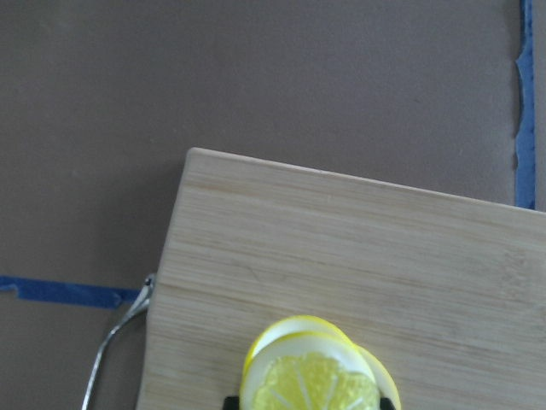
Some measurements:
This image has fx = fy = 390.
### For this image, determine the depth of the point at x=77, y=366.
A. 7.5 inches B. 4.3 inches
A

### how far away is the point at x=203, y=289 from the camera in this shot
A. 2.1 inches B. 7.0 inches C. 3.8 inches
B

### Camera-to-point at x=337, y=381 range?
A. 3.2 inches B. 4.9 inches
B

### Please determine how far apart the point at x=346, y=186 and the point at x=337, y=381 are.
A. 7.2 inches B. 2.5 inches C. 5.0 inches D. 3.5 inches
D

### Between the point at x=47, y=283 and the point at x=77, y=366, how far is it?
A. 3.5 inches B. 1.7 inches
B

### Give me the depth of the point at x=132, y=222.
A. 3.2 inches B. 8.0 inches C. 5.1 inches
B

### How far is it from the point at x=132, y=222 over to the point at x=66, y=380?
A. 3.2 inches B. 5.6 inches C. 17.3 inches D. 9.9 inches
A

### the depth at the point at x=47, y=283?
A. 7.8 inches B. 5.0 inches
A

